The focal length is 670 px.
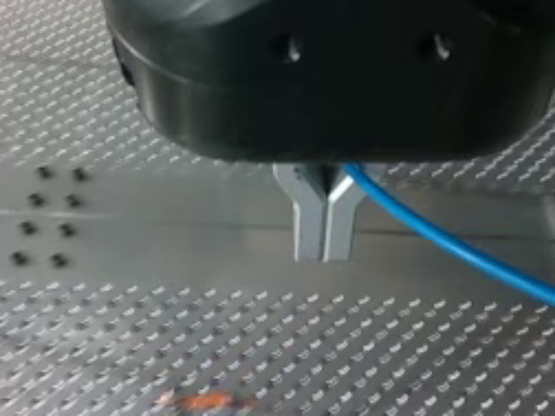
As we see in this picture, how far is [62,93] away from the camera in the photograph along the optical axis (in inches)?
25.47

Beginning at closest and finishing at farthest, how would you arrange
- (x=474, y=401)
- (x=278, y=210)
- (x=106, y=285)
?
(x=474, y=401), (x=106, y=285), (x=278, y=210)

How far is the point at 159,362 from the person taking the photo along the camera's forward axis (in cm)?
48.1

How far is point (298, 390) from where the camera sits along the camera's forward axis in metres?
0.475

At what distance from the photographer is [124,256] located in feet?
1.761

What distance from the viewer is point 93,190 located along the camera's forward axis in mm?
577

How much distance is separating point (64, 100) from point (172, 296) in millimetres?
245

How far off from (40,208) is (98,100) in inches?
5.38

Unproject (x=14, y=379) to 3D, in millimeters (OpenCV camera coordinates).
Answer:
(-183, 120, 467)

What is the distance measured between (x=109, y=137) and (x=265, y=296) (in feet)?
0.716

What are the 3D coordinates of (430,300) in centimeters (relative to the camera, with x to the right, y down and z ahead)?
(12.1, 7.3, 53.0)

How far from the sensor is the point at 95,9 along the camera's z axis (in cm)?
73.1

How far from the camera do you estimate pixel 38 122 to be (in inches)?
24.47

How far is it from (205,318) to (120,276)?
77 mm

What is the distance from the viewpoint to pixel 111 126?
2.051ft

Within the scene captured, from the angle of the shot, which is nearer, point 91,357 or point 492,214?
point 91,357

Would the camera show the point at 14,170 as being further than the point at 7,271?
Yes

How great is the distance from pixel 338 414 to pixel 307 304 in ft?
0.295

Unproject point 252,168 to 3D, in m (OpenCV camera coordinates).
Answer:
(-0.023, -0.036, 0.605)

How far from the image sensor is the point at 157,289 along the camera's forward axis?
1.706ft

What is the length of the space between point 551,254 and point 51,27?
1.773 ft

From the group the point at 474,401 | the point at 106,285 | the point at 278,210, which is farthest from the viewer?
the point at 278,210
